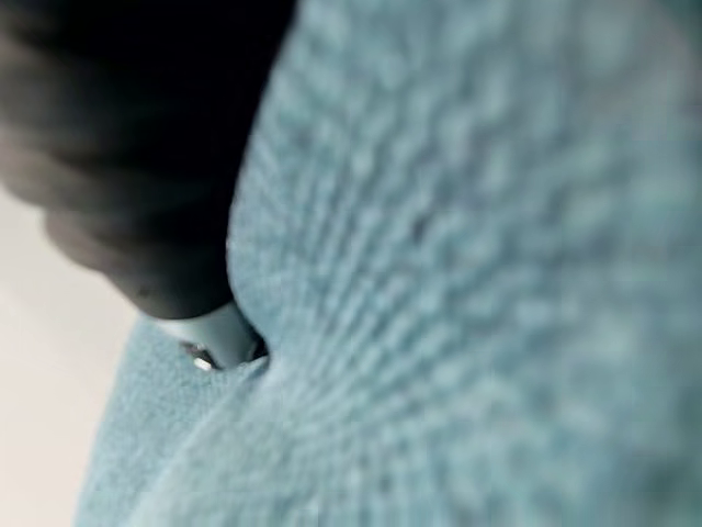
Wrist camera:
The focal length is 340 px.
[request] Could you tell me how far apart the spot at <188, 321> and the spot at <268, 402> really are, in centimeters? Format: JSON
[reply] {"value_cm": 2.9}
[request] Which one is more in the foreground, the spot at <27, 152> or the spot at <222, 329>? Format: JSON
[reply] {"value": "spot at <27, 152>"}
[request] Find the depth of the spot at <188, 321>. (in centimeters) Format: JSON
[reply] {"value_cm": 8.6}
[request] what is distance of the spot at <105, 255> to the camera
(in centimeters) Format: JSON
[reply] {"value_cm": 7.2}
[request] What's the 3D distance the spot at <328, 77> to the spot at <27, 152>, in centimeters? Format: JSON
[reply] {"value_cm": 5.3}
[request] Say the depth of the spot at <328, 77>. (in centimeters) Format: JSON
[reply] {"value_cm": 6.2}
